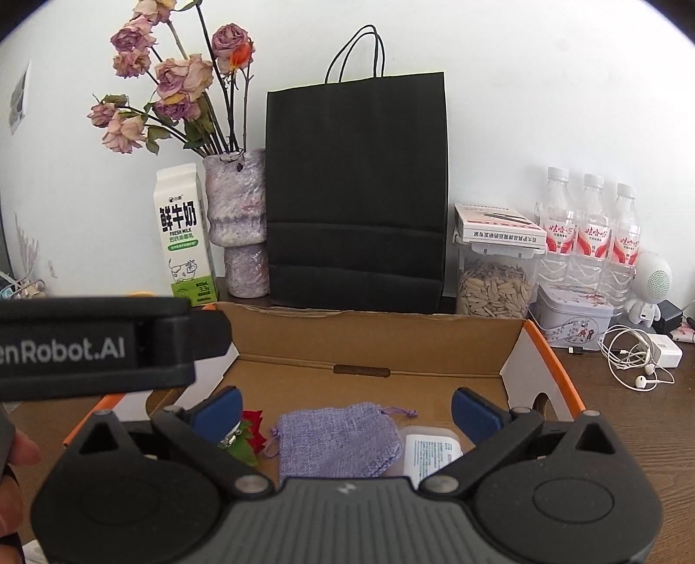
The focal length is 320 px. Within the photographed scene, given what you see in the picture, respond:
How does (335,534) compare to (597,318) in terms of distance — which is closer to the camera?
(335,534)

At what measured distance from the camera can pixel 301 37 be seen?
0.402 metres

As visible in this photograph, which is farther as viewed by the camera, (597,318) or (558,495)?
(597,318)

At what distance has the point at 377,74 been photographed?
0.403 meters

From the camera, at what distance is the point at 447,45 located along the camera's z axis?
0.349 metres

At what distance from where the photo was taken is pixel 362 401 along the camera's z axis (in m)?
0.297

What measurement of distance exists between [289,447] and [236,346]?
0.524ft

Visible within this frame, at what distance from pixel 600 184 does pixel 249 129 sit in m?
0.594

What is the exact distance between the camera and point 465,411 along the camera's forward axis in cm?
11.5

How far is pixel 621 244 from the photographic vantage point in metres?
0.343

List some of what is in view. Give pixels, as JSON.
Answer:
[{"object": "woven lilac pouch", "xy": [339, 443]}]

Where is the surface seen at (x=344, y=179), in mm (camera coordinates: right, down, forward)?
(-5, -174, 396)

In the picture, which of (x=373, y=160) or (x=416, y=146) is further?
(x=373, y=160)

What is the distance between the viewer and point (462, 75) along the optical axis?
0.366 meters

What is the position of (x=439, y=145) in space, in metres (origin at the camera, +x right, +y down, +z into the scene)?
(0.107, -0.196, 0.329)

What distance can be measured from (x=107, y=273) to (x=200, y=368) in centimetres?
86.1

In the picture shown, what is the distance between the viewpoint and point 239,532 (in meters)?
0.041

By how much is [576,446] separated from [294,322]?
288 millimetres
